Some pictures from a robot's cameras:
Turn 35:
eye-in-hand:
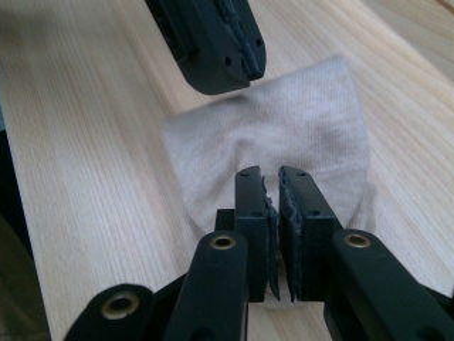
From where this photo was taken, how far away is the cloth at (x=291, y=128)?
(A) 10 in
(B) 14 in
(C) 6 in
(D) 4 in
D
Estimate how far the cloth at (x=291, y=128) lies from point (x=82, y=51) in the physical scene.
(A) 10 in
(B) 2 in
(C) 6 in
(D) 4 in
C
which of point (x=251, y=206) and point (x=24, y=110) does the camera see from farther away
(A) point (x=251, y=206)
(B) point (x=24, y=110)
B
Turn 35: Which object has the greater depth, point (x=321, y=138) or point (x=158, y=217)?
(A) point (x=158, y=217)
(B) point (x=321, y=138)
A
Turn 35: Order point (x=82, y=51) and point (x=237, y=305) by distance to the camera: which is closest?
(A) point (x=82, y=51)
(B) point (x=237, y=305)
B
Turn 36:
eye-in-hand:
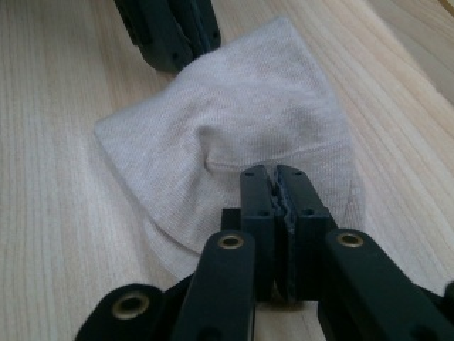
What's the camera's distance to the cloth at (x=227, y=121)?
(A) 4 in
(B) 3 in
A
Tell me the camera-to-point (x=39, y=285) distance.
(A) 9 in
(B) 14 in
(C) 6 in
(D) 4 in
D
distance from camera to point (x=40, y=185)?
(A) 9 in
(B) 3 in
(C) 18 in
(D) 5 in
D
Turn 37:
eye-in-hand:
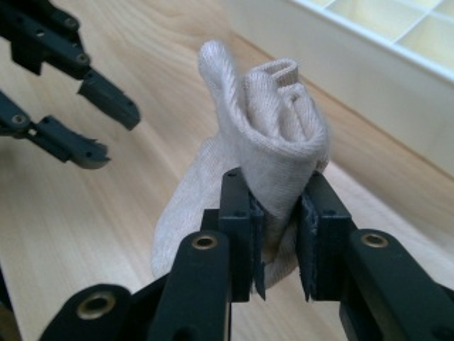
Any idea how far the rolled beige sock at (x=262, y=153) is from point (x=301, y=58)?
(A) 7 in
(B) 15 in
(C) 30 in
A
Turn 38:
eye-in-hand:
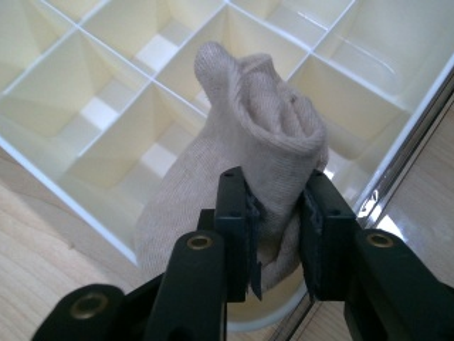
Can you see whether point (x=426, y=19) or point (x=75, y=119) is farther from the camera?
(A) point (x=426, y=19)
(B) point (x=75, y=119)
B
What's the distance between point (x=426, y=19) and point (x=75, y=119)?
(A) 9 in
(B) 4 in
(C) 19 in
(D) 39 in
A
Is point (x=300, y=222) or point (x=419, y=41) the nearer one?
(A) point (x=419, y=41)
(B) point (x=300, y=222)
B
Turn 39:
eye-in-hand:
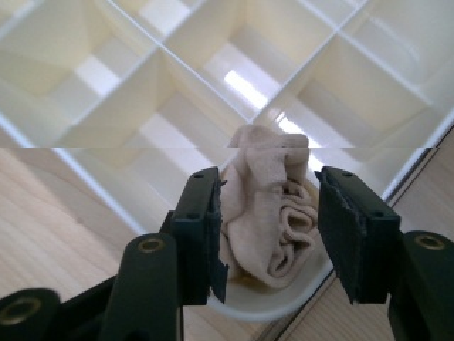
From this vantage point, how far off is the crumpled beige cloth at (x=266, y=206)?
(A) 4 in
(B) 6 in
A
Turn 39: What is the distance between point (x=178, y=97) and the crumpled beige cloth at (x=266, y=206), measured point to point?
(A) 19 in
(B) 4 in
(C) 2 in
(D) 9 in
B
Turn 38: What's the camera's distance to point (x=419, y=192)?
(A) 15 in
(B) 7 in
B
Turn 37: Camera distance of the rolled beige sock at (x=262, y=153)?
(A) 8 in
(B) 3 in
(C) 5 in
B
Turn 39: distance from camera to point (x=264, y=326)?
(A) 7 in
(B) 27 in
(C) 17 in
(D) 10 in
A
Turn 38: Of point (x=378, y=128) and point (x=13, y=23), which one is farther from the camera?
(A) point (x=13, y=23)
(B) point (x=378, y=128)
A
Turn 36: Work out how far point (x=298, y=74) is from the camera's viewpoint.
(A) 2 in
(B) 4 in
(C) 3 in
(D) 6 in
B
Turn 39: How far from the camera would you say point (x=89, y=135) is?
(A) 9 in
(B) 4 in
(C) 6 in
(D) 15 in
C
